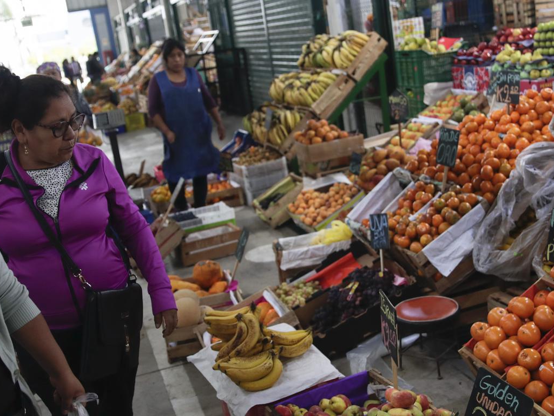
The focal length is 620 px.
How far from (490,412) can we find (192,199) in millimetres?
5359

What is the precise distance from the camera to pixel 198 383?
3591 mm

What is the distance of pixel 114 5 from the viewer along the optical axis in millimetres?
35185

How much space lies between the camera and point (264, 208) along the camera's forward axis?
6.60m

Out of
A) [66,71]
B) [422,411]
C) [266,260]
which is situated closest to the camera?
[422,411]

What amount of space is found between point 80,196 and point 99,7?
37391 mm

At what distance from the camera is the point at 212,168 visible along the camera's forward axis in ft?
19.8

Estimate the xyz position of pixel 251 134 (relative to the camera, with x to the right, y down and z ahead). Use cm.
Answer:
(-32, -94, 801)

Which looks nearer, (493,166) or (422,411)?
(422,411)

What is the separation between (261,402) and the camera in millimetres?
2537

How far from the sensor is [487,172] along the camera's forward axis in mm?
3769

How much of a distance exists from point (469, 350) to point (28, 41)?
4244cm

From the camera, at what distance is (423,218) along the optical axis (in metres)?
3.83

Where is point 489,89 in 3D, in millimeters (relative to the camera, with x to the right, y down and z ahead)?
(1831, -1019, 5290)

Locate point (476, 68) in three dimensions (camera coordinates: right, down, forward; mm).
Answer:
(2062, -1436, 6335)

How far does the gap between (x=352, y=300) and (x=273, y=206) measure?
2889 millimetres

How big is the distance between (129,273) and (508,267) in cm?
205

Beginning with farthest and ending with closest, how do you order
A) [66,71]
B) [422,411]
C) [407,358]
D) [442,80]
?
[66,71] > [442,80] > [407,358] > [422,411]

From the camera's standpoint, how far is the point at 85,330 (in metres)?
2.11

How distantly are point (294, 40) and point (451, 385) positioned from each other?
7934mm

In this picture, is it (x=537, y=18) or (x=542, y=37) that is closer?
(x=542, y=37)

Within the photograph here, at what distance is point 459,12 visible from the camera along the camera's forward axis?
872 cm
